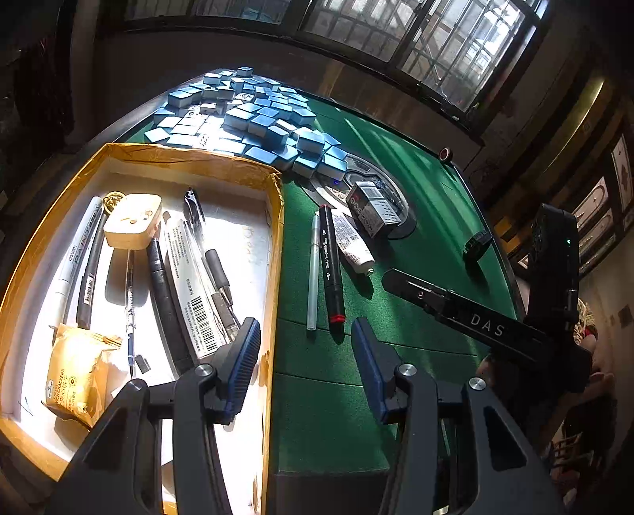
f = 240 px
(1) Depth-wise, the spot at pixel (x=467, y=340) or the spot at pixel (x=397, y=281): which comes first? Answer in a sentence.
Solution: From the camera's viewpoint, the closer of the spot at pixel (x=467, y=340) and the spot at pixel (x=397, y=281) is the spot at pixel (x=397, y=281).
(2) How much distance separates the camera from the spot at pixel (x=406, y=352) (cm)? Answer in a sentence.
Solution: Seen from the camera, the spot at pixel (x=406, y=352) lies at a depth of 23.8 cm.
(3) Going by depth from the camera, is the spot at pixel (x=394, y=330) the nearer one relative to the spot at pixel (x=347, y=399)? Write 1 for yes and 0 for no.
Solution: 0
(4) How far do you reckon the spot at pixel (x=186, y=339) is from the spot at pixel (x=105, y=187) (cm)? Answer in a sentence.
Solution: The Euclidean distance from the spot at pixel (x=186, y=339) to the spot at pixel (x=105, y=187) measures 21.3 cm.
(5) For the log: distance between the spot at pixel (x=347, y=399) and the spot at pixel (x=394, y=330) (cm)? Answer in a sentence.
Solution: A string stretched from the spot at pixel (x=347, y=399) to the spot at pixel (x=394, y=330) would measure 9.6 cm.
